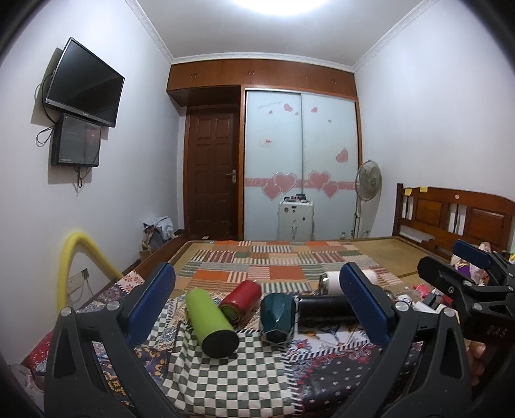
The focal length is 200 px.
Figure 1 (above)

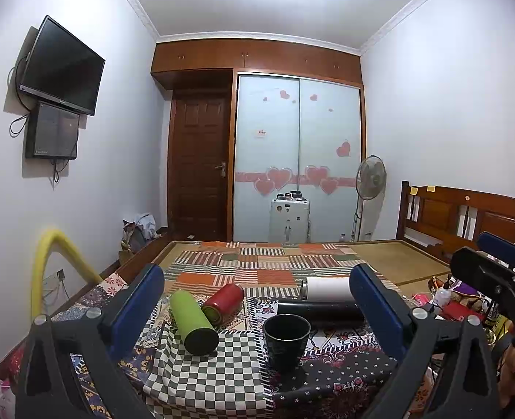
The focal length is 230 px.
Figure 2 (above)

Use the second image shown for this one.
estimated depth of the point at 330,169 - 242.4 cm
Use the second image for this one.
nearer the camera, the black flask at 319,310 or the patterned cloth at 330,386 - The patterned cloth
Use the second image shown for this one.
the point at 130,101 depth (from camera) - 178.4 cm
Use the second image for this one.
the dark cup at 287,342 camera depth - 28.0 cm
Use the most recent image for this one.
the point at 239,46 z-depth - 210.1 cm
